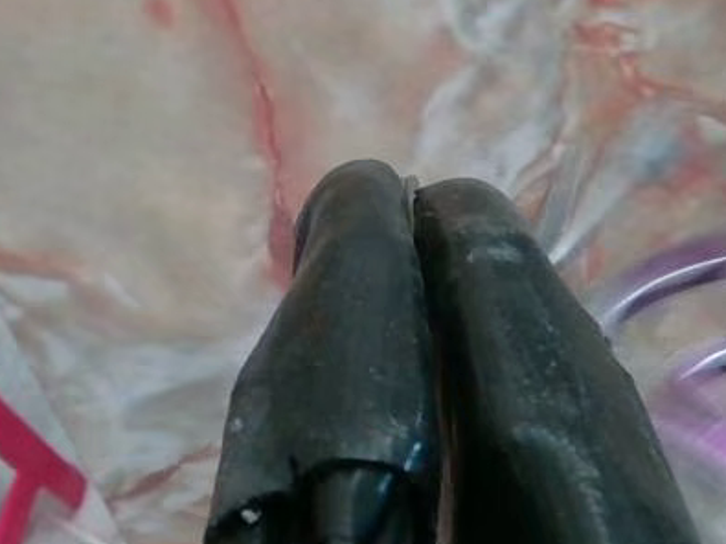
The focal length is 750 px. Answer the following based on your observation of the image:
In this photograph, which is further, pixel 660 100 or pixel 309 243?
pixel 660 100

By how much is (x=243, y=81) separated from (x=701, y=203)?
0.270 meters

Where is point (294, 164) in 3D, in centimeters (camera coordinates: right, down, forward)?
(-3.0, -4.8, 33.3)

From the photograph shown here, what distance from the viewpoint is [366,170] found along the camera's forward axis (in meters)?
0.087

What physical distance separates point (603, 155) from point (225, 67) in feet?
0.643

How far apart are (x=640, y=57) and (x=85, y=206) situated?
0.847 feet

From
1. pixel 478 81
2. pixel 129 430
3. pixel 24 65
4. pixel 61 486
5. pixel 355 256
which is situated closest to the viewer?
pixel 355 256

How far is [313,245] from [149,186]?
0.872 ft

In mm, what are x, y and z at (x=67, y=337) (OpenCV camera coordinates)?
(-145, 32, 373)

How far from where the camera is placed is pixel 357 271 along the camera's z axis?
66 mm

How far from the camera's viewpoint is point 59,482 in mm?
883

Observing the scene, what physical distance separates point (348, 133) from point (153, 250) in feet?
0.346

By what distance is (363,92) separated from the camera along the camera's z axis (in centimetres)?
31.6

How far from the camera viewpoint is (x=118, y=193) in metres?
0.322

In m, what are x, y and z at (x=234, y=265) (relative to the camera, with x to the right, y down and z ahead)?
(-0.062, -0.003, 0.366)

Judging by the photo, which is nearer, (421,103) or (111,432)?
(421,103)

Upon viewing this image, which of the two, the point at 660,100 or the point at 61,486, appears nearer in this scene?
the point at 660,100

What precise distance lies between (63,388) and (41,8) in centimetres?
21.0

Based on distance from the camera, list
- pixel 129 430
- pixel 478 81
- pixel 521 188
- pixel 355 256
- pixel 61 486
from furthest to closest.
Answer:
1. pixel 61 486
2. pixel 129 430
3. pixel 521 188
4. pixel 478 81
5. pixel 355 256

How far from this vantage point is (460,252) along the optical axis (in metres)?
0.072

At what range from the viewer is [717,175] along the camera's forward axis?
40.7 cm

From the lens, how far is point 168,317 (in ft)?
1.242

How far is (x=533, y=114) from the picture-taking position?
1.135ft
